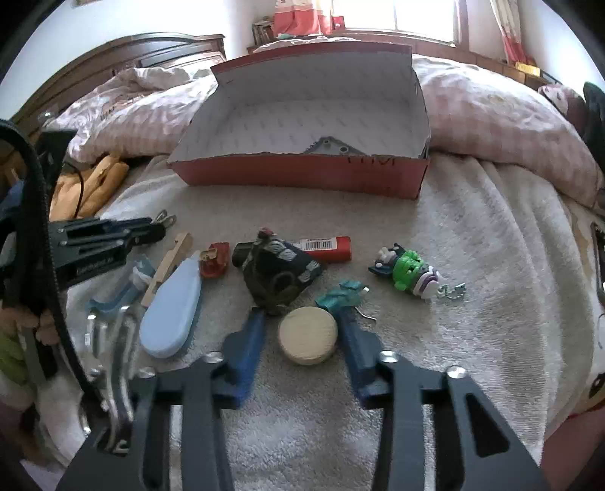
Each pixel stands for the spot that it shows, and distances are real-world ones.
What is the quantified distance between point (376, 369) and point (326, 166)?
0.159 m

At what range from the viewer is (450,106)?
8.16 inches

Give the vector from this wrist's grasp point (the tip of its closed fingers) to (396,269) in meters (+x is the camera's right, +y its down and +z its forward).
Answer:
(0.054, -0.027, 0.001)

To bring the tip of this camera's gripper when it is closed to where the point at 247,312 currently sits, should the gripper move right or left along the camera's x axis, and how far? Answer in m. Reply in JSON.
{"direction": "left", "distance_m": 0.035}

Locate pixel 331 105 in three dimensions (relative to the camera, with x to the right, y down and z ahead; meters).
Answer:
(0.038, -0.197, 0.263)

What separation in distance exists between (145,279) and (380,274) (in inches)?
6.80

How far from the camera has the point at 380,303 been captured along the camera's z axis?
13.1 centimetres

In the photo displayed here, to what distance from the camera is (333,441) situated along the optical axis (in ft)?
0.272

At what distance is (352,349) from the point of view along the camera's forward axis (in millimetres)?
85

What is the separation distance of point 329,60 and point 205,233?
0.252 meters

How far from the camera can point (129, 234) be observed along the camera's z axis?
0.157 metres

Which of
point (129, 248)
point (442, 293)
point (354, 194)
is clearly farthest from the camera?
point (354, 194)

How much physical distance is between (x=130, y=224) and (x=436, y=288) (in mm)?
261

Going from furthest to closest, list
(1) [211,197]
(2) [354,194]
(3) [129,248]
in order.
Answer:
(1) [211,197]
(2) [354,194]
(3) [129,248]

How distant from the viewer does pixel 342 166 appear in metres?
0.179

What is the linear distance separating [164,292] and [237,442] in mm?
108

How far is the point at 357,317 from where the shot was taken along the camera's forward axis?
12.7 cm

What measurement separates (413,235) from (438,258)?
27 mm

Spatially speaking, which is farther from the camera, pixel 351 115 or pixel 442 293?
pixel 351 115

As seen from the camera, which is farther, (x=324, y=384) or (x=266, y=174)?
(x=266, y=174)

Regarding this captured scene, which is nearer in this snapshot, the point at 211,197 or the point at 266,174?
the point at 266,174

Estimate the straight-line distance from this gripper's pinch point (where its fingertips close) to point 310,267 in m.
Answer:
0.029

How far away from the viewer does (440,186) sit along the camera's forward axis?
0.647ft

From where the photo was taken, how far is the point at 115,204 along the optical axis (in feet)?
0.968

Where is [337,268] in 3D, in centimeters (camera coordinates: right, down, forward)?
(2.3, 0.9, 15.2)

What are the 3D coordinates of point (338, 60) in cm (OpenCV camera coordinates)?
(4.4, -23.6, 20.9)

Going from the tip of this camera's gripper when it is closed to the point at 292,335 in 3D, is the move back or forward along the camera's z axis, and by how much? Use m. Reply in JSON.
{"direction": "back", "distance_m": 0.020}
